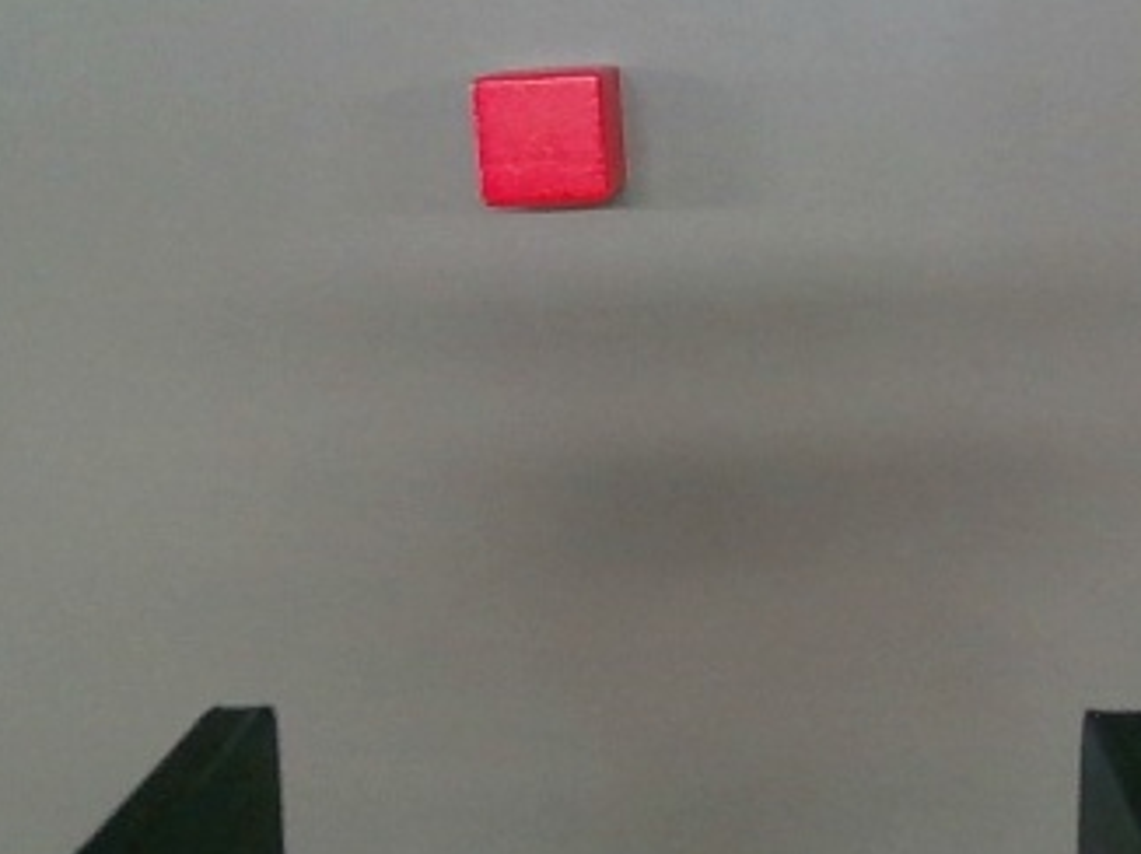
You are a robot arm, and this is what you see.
What does the red block at 544,124 measure across? Measure in m.
Answer:
0.054 m, roughly.
What's the depth to the red block at 544,124? Measure in m.
Answer:
Roughly 0.513 m.
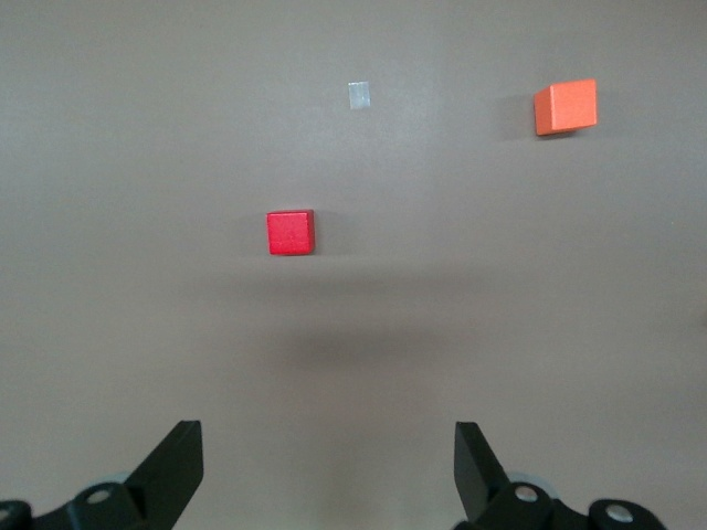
What's the depth to the orange block at 566,105? Measure in m.
Answer:
Roughly 0.468 m.
